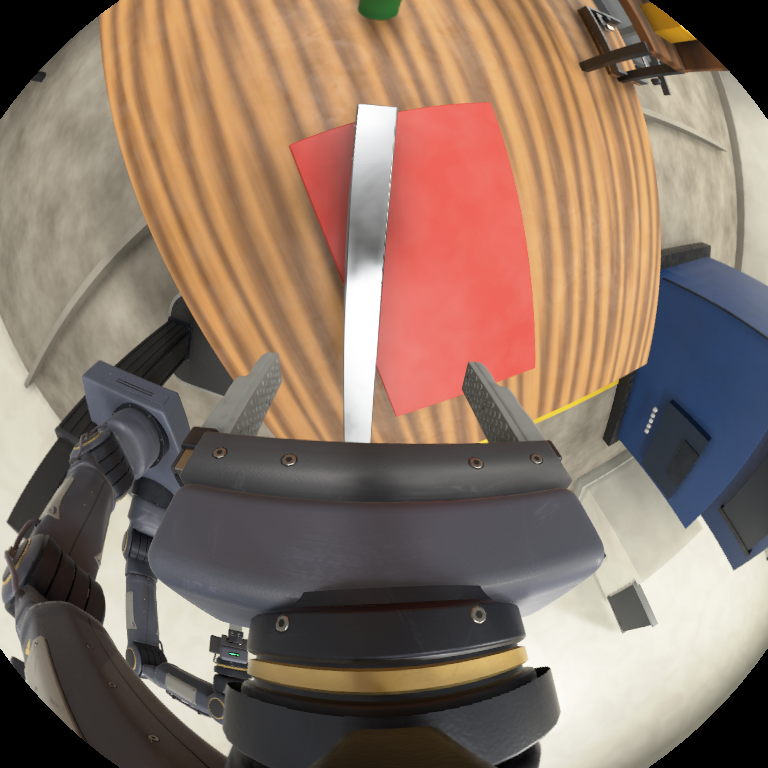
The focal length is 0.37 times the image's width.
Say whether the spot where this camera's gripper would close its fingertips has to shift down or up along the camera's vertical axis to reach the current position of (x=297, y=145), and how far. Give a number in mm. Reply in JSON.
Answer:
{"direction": "up", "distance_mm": 223}

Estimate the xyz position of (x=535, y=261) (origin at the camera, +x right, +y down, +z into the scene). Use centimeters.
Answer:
(25.9, -21.0, 40.1)

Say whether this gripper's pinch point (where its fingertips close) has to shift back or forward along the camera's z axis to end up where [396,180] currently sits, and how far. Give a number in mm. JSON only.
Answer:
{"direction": "forward", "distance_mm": 63}

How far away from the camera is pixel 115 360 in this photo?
3.961 feet

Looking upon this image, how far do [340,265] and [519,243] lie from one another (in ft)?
0.678

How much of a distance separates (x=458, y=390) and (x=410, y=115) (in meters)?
0.343

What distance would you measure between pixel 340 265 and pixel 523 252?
0.212m

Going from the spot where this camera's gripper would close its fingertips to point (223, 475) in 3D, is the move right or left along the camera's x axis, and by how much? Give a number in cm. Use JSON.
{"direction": "left", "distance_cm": 3.5}

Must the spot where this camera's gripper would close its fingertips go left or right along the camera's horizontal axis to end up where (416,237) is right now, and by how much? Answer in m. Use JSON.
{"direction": "right", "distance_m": 0.040}

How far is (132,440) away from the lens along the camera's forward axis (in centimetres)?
38.0

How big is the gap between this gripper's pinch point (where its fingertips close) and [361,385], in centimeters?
15.0

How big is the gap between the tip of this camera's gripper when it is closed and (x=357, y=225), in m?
0.144

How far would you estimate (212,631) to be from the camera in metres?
1.974

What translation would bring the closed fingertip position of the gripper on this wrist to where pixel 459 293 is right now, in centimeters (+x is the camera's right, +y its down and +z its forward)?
(9.2, -9.6, 13.8)

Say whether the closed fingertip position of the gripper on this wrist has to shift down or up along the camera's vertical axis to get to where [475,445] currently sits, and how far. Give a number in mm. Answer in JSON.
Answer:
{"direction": "down", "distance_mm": 26}

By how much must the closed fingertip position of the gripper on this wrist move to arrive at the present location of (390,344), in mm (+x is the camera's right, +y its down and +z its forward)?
(14, -39, 164)

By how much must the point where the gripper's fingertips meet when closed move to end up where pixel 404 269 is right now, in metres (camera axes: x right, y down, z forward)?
(0.028, -0.114, 0.117)

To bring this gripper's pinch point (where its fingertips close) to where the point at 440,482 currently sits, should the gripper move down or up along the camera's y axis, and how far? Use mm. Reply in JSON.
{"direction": "down", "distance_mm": 32}

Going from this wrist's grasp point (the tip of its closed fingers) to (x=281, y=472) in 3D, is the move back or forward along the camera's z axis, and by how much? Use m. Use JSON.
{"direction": "back", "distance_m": 0.099}

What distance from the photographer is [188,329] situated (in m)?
0.957
